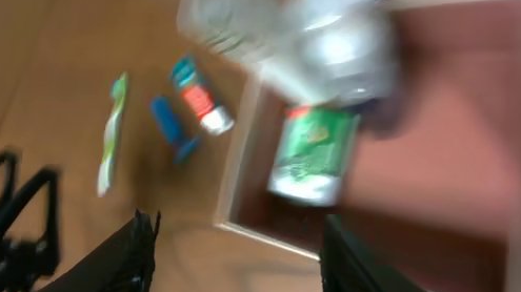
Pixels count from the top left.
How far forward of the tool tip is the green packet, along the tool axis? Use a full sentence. The fingertips would come level with the green packet after a forward move of 192 millimeters.
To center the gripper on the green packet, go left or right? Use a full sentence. Compared with the jaws, the green packet is off to the right.
